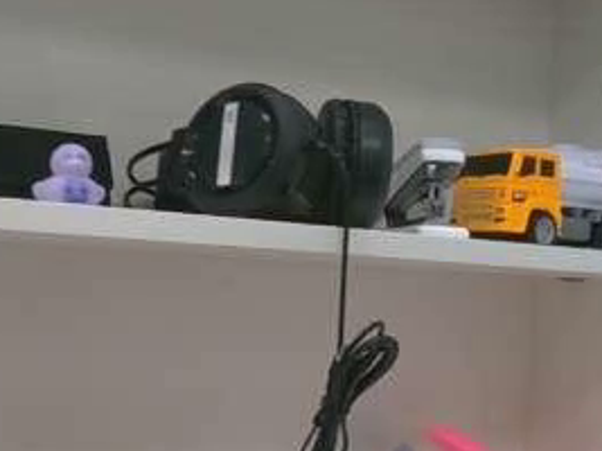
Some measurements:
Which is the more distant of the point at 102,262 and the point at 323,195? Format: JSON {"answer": "point at 102,262"}
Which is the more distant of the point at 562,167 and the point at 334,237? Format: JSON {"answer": "point at 562,167"}
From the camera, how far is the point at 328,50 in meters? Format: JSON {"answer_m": 0.898}
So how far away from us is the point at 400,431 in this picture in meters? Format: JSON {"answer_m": 0.941}
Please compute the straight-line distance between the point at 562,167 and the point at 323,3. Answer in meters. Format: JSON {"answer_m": 0.270}
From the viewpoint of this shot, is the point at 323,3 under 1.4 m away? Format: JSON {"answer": true}
